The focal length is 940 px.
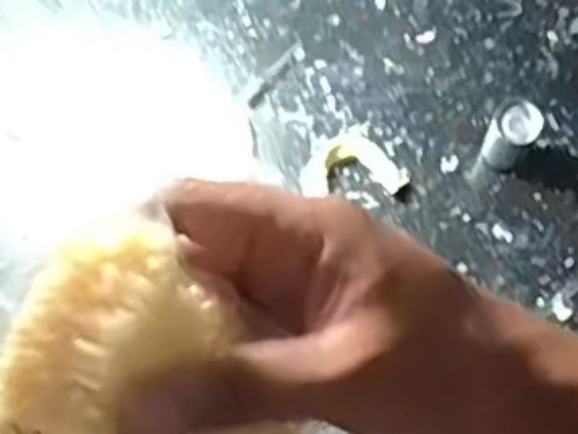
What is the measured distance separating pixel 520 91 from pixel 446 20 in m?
0.06

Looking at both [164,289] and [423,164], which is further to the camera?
[423,164]

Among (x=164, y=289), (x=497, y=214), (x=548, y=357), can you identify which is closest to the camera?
(x=164, y=289)

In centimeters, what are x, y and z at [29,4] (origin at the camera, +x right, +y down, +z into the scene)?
(-15.3, -12.7, 58.0)

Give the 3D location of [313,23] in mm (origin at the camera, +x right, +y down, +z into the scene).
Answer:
(15, -117, 571)

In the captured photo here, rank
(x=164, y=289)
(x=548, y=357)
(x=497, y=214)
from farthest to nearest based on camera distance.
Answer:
(x=497, y=214) → (x=548, y=357) → (x=164, y=289)

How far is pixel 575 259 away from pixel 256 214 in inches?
11.97

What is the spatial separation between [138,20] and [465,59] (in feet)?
0.65

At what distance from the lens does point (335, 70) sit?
56.3 centimetres

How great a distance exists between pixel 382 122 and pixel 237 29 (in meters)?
0.10

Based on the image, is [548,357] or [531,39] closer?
[548,357]

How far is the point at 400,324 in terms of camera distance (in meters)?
0.27

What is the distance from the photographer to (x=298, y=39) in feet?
1.86

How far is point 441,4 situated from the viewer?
0.57 metres

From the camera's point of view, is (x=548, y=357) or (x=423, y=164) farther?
(x=423, y=164)

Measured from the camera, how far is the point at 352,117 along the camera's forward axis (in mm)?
552

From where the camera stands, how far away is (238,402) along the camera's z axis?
0.26m

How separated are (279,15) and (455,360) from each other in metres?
0.34

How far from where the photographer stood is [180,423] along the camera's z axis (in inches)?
10.08

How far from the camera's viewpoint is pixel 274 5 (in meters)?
0.58

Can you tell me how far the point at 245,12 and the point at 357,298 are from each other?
1.112ft

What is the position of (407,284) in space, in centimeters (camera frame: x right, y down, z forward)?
(3.5, 2.0, 27.6)

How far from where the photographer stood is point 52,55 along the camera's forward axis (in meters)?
0.57
